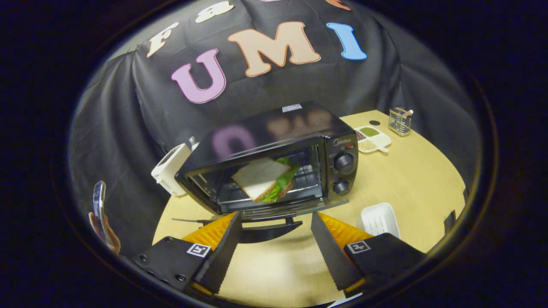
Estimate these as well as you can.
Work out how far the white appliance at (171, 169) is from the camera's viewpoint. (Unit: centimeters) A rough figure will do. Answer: Roughly 41cm.
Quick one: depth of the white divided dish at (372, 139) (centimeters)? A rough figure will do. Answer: It's 41cm away.
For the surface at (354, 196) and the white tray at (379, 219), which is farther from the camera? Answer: Farther: the surface at (354, 196)
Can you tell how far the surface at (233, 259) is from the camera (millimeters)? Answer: The camera is 216mm from the surface at (233, 259).
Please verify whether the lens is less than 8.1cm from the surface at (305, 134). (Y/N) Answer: N
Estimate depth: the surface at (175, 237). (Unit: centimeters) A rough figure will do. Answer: Around 28cm.
